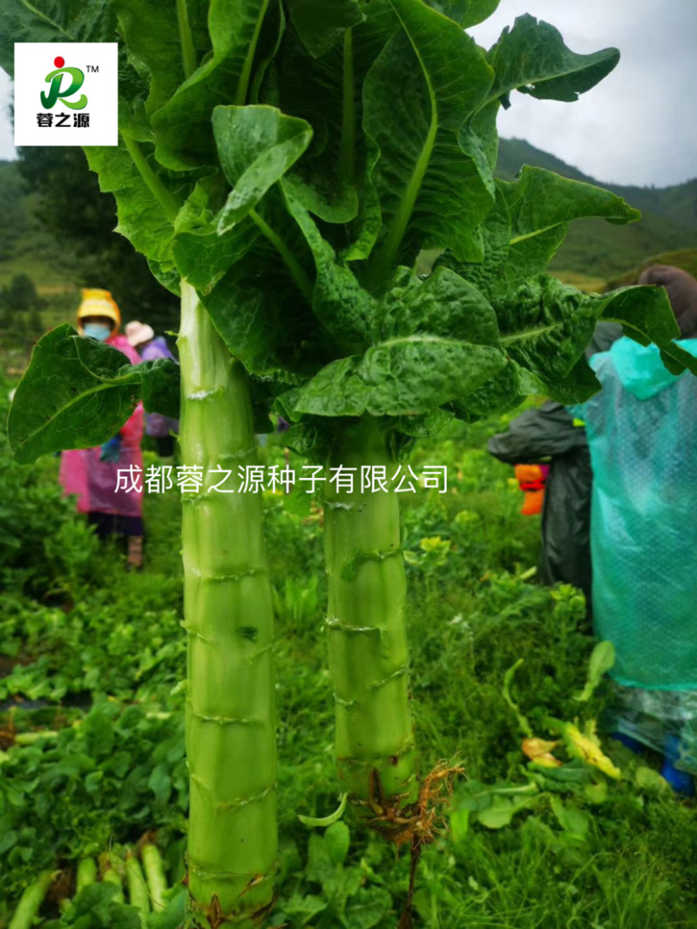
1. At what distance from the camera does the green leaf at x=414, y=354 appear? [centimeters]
Around 68.4 cm
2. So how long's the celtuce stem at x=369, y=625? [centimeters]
Around 35.8 cm
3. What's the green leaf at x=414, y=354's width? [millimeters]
Around 88 mm
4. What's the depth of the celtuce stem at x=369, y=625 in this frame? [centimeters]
Around 84.0 cm
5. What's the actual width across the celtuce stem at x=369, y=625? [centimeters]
Around 7.2 cm
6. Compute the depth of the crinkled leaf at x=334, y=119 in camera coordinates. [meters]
Around 0.761 m
